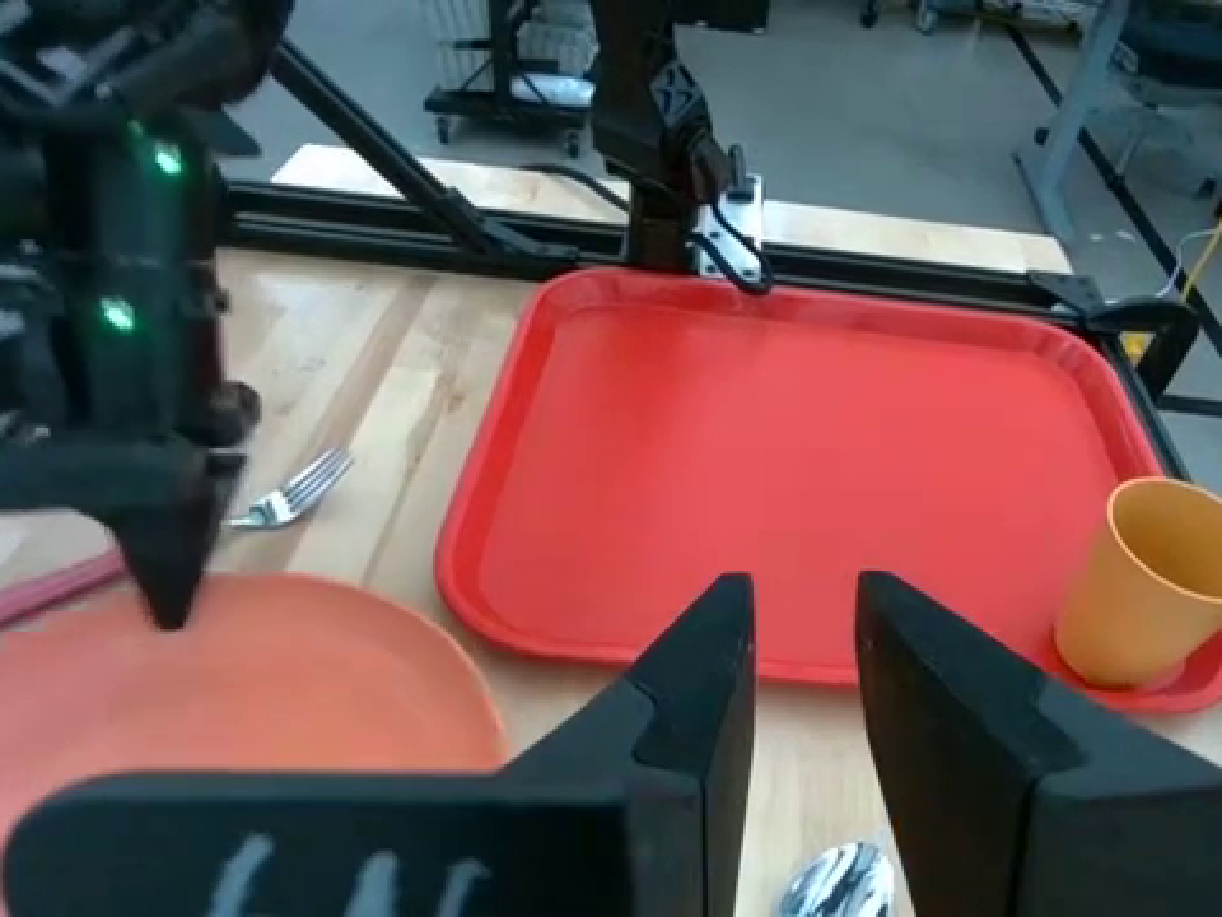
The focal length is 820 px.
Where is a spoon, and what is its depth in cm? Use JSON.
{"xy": [851, 880], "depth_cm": 33.9}
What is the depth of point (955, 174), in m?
2.86
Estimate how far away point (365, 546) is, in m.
0.46
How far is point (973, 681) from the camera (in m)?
0.07
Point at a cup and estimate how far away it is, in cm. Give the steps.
Position in the image: (1151, 607)
Edge pixels: (1128, 685), (1210, 493)
Apparent size = sqrt((1210 - 1128)^2 + (685 - 493)^2) = 209 px
Physical size ≈ 10.6 cm
Distance from the camera = focal length * physical size / apparent size = 820 * 10.6 / 209 = 41.6 cm
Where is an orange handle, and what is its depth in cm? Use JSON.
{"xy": [36, 594], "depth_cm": 41.3}
